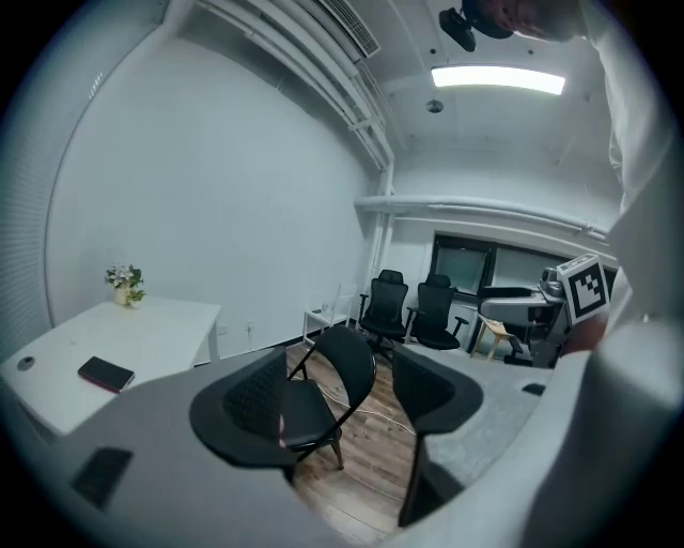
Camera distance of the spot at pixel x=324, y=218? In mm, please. about 1913 millimetres
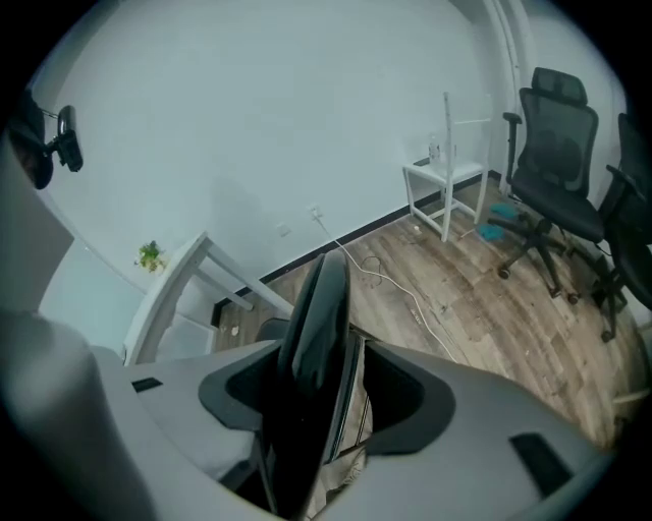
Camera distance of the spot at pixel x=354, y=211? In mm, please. about 1076 millimetres
